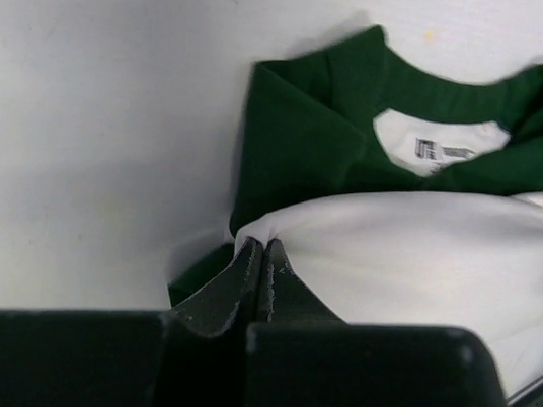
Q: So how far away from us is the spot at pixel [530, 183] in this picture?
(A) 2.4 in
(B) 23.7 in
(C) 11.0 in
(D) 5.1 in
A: (C) 11.0 in
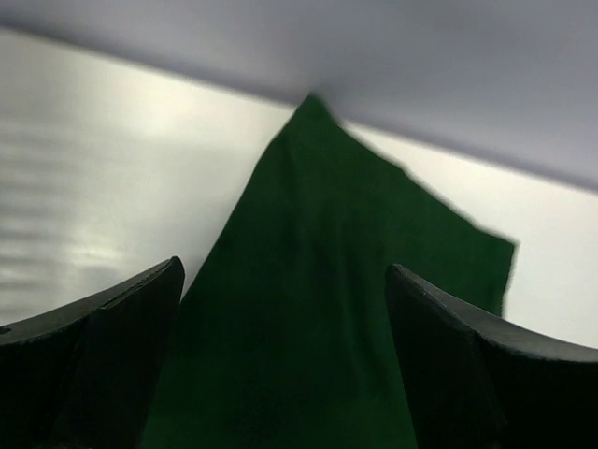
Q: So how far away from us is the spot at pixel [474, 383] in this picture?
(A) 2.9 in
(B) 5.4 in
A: (A) 2.9 in
